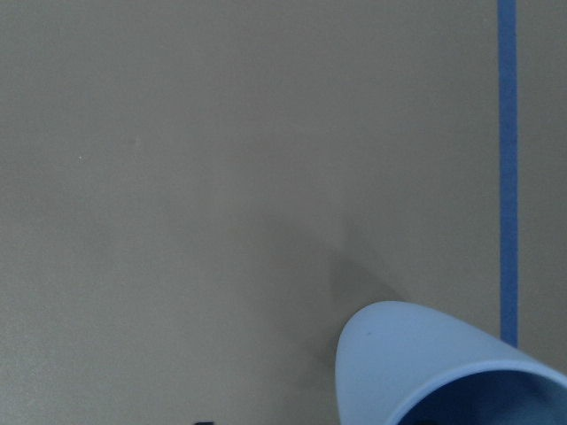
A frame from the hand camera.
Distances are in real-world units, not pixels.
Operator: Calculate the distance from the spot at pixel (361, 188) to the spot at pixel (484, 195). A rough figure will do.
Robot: 7 centimeters
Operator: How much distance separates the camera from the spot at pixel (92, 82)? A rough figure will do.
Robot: 21 centimeters
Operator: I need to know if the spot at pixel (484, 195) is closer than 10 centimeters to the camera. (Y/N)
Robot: N
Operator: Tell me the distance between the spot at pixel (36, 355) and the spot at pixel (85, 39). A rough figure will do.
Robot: 16 centimeters
